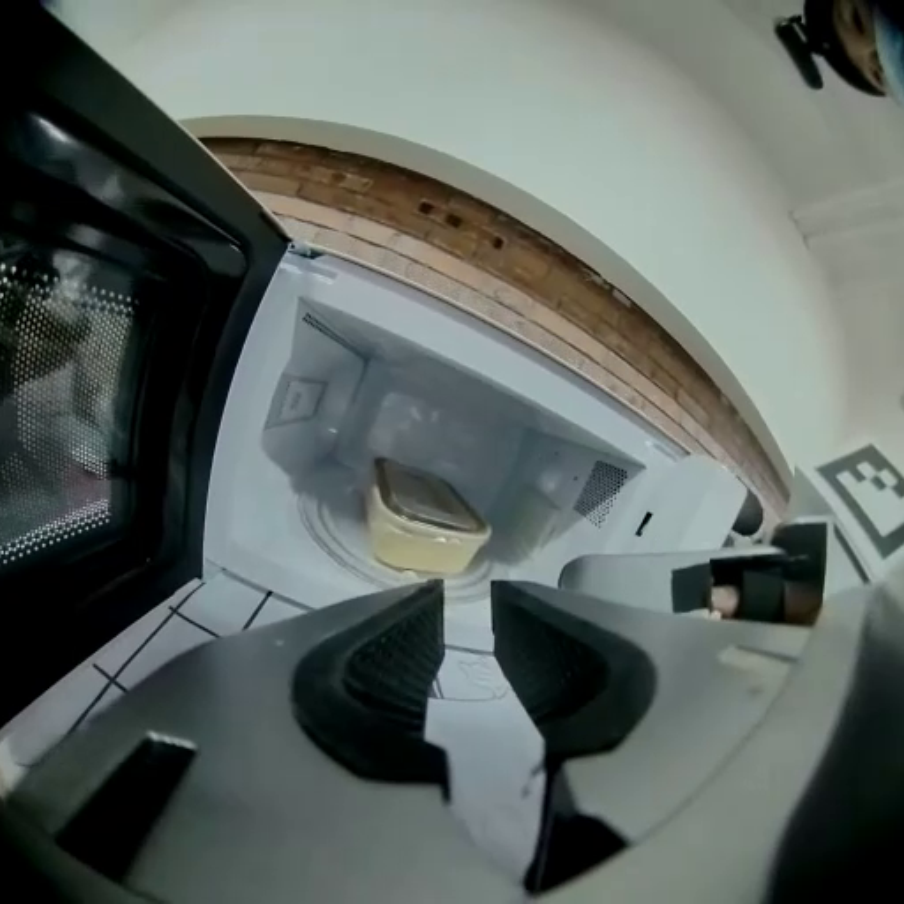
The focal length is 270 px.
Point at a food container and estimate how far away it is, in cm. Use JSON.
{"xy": [422, 525], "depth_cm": 21.3}
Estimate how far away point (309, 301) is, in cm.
13.6
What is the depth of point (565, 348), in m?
0.618
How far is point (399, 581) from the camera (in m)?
0.202
